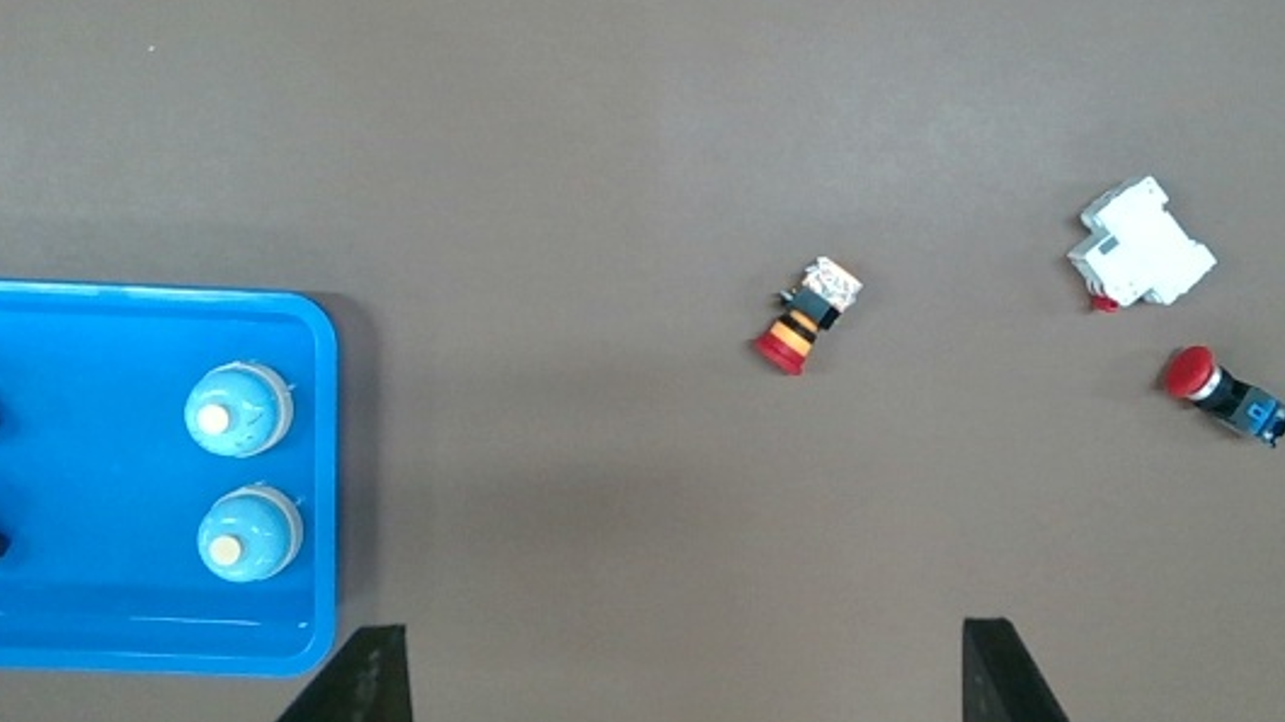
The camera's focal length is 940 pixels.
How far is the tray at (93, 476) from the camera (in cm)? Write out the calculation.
Real span: about 26.2 cm
Edges: (151, 287), (151, 669)
Span in pixels = 669 - 287 = 382 px
Distance from the camera = focal length * real span / span in pixels = 940 * 26.2 / 382 = 64.5 cm
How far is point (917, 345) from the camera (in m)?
0.645
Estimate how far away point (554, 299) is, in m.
0.644
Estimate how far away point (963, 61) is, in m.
0.631
